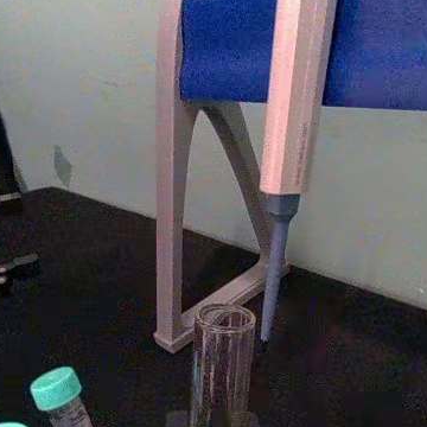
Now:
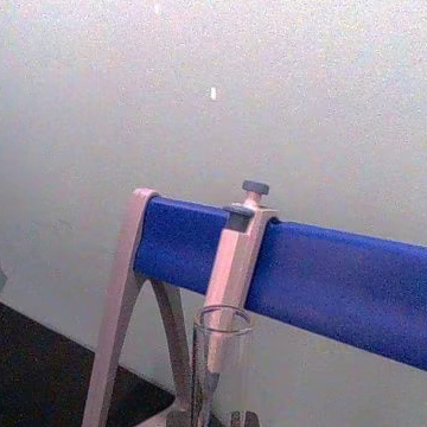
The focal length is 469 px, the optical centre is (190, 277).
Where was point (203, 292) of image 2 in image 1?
[265, 101]
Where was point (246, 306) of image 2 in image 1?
[324, 103]
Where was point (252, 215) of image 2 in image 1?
out of view
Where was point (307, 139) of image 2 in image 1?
out of view
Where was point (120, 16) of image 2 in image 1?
out of view
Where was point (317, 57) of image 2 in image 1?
out of view
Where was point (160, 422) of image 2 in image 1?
[244, 282]
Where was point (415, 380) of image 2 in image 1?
out of view
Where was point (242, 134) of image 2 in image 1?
out of view
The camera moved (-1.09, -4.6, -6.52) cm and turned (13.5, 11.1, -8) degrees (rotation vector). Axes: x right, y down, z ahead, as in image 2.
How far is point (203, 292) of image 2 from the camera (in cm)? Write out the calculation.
Same point in image 1: (265, 101)
Lens distortion: small
Without the rotation = (265, 101) rotated by (-13.5, -11.1, 8) degrees = (186, 225)
Shift in y = 225 - 292 = -67 px
Pixels from centre = 225 - 277 = -52 px
Depth = (focal length * move down - pixels from centre * move ahead) / shift = (469 * (-4.6) - (-52) * (-6.52)) / (-67) = (-2157.4 - 339.04) / (-67) = -2496.44 / (-67) = 37.3 cm
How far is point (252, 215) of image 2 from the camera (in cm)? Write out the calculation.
Same point in image 1: out of view, so can't triangulate
Depth: about 31.0 cm
